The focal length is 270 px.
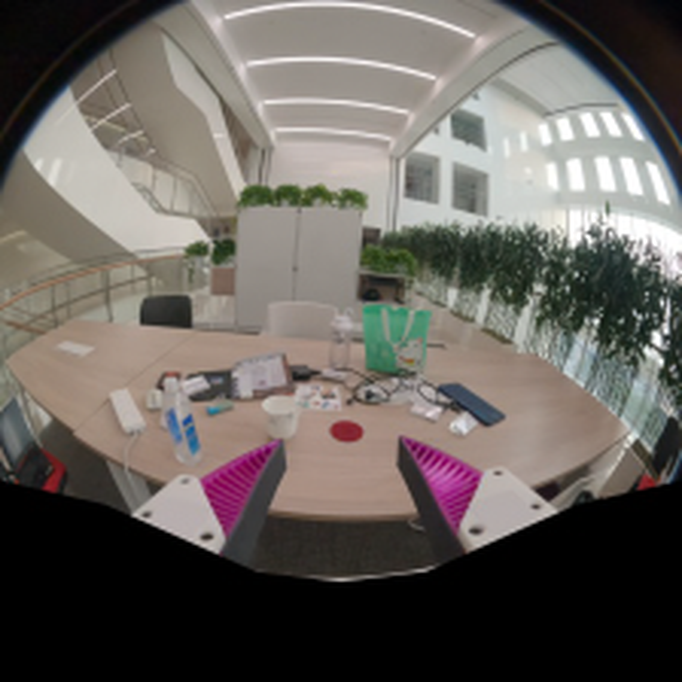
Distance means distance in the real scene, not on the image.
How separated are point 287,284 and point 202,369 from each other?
245.3cm

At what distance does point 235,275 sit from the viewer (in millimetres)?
3133

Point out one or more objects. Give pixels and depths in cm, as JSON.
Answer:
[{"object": "small white cup", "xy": [281, 406], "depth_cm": 65.0}, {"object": "blue label", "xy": [193, 436], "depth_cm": 48.5}, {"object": "red disc", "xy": [345, 433], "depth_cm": 68.2}, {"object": "wooden table", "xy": [458, 442], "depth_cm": 65.5}]

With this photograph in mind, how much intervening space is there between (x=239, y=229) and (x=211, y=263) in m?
0.645

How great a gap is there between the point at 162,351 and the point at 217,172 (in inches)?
232.99

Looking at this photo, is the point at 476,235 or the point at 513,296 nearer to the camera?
the point at 513,296

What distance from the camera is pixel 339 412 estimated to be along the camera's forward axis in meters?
0.774

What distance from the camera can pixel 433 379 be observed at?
1.053 meters

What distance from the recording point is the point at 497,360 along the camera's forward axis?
4.337 feet

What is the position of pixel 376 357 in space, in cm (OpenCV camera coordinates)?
(13.5, 7.4, 107.5)

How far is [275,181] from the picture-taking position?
21.815 ft

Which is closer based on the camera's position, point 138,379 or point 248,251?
point 138,379

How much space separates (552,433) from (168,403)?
3.666 feet

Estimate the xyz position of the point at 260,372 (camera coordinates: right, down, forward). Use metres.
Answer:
(-0.297, 0.120, 0.923)

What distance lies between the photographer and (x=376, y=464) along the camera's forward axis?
1.886 feet

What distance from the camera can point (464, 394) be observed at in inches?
35.80

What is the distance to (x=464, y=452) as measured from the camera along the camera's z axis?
2.016 ft

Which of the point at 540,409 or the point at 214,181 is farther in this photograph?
the point at 214,181
